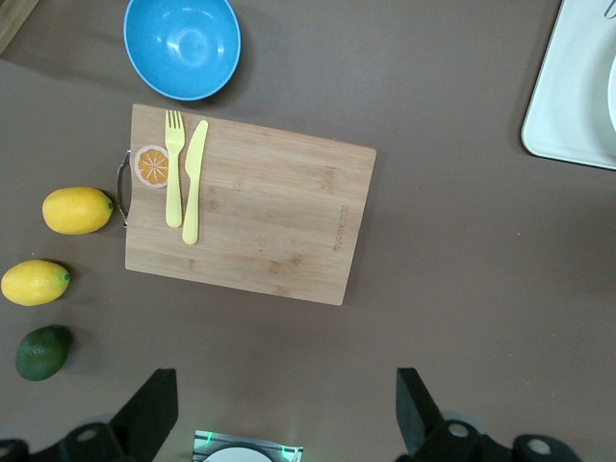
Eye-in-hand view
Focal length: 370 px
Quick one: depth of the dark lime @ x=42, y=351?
It's 54.3 centimeters away.
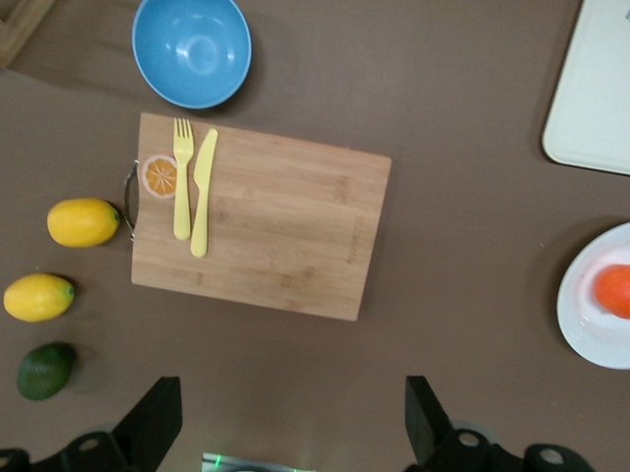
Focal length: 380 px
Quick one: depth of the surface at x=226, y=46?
It's 46.7 centimeters away.
